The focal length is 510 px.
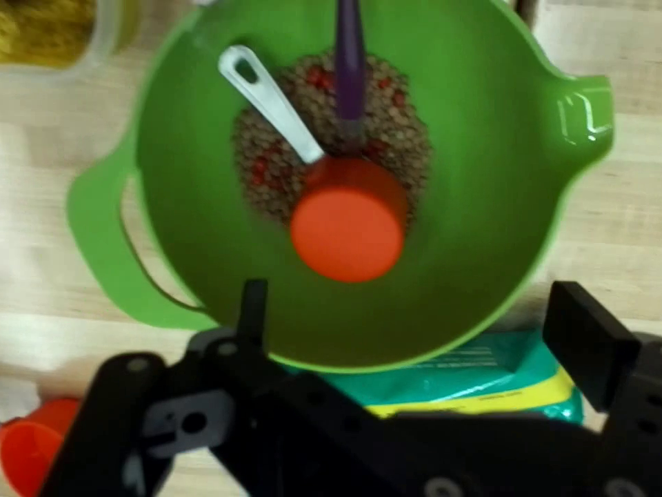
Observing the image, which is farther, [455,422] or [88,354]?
[88,354]

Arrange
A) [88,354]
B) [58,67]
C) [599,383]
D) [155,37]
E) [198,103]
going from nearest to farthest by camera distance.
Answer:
[599,383] → [58,67] → [198,103] → [155,37] → [88,354]

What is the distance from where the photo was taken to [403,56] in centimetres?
26.5

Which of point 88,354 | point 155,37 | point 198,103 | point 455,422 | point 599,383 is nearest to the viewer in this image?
point 455,422

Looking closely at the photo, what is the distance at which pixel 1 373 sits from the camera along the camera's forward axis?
0.369 m

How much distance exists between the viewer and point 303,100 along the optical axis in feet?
0.898

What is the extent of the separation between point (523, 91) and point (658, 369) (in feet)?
0.503

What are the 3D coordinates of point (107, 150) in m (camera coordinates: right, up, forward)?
(-0.135, 0.059, 0.302)

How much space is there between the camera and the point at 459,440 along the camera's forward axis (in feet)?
0.296

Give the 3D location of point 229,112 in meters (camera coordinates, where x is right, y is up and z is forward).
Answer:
(-0.055, 0.074, 0.274)

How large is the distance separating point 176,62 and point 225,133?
7.0 centimetres

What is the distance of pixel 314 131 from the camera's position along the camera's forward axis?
281 mm

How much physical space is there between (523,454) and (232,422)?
0.062 meters

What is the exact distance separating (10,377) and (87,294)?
0.330ft

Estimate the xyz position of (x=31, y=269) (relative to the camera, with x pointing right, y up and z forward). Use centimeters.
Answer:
(-20.0, -1.4, 33.4)

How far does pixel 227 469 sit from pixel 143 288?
15.2cm

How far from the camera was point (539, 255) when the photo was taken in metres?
0.227

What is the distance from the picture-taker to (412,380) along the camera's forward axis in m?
0.305

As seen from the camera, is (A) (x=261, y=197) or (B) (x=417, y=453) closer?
(B) (x=417, y=453)

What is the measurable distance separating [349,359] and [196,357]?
151mm

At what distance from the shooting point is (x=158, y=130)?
228mm

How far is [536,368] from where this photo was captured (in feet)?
1.004

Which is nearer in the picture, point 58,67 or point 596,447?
point 596,447
